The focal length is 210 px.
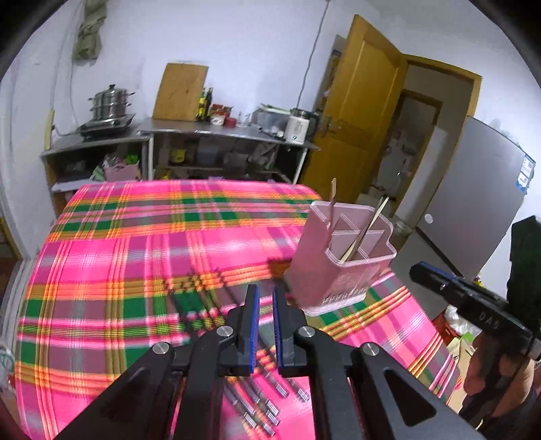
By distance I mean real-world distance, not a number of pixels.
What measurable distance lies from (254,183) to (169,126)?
834mm

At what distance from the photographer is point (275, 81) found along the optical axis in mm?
1336

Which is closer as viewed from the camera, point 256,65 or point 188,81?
point 188,81

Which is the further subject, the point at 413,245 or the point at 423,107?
the point at 423,107

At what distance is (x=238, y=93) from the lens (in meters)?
1.309

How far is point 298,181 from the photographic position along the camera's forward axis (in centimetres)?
167.7

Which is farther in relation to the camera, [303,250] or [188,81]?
[188,81]

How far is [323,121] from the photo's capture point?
4.392 ft

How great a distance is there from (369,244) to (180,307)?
0.316m

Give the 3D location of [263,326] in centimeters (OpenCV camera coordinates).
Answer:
(-0.6, 12.4, 27.0)

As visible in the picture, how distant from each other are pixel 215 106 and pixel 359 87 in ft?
3.753

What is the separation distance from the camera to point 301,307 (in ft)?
1.024

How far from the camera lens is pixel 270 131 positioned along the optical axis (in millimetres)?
1393

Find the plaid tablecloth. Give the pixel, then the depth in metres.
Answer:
(135, 257), 0.296 metres

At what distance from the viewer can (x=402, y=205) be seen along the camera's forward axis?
2.638 m

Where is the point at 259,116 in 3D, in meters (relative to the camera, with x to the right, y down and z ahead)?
(-0.064, -0.919, 1.402)

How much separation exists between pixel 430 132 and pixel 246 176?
267.6 centimetres

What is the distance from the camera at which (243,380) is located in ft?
0.664
